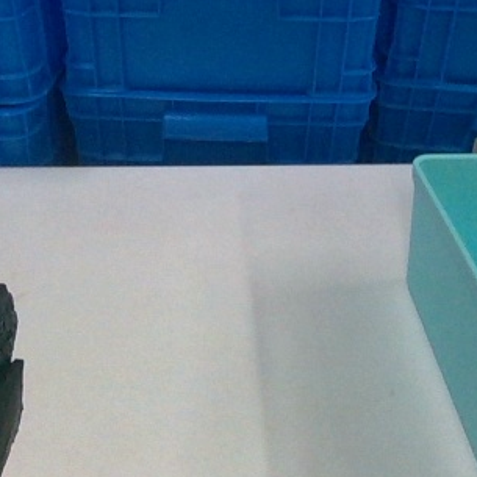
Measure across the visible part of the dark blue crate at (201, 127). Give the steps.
True size: about 29.2 cm
Endpoints: (73, 125), (361, 131)
Size in the image = sqrt((361 - 73)^2 + (131 - 125)^2) = 288 px
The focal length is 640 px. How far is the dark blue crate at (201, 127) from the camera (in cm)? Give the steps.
Depth = focal length * true size / size in the image = 640 * 29.2 / 288 = 64.9 cm
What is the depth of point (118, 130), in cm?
64.7
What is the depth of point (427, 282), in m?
0.41
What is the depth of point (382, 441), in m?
0.35
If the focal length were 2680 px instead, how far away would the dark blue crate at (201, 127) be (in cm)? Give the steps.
Depth = focal length * true size / size in the image = 2680 * 29.2 / 288 = 271.7 cm
